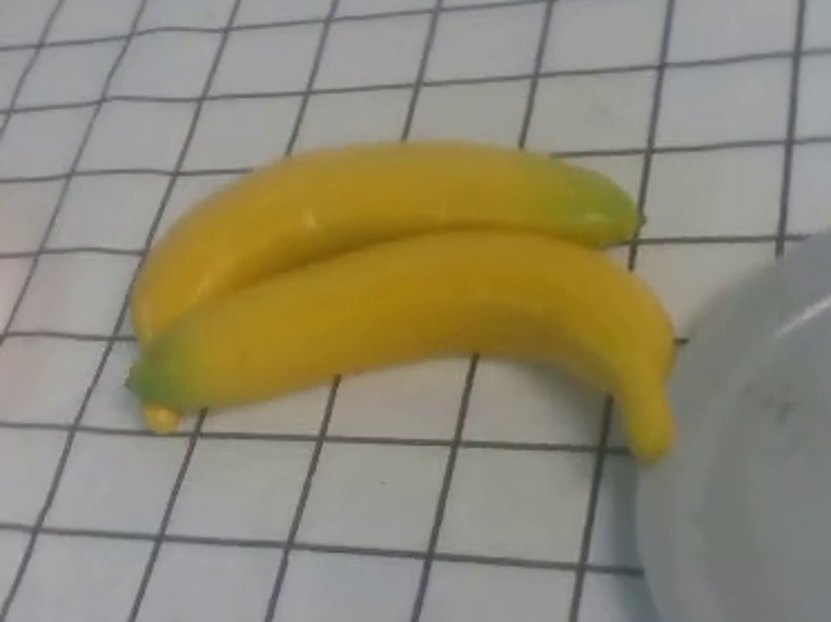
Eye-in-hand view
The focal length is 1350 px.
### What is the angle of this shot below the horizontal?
48°

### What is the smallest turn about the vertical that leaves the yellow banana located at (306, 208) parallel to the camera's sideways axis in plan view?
3°

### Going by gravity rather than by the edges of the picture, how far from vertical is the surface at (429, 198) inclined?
66°

